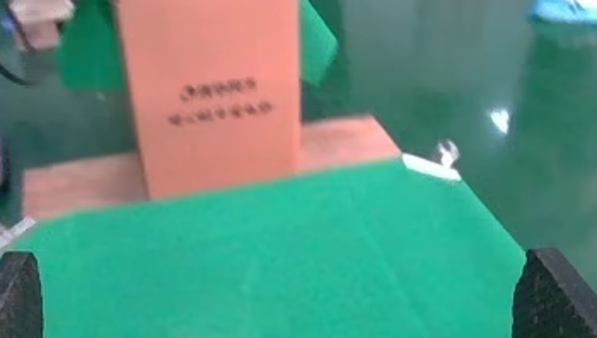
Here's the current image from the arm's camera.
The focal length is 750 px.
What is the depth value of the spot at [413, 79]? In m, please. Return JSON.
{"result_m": 2.642}
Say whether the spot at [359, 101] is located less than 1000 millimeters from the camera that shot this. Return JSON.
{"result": false}
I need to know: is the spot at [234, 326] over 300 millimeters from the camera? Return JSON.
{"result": true}
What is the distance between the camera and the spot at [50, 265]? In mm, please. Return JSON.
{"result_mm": 820}
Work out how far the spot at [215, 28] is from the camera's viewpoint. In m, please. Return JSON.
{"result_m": 1.627}
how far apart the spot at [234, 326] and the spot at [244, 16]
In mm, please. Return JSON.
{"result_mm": 1017}
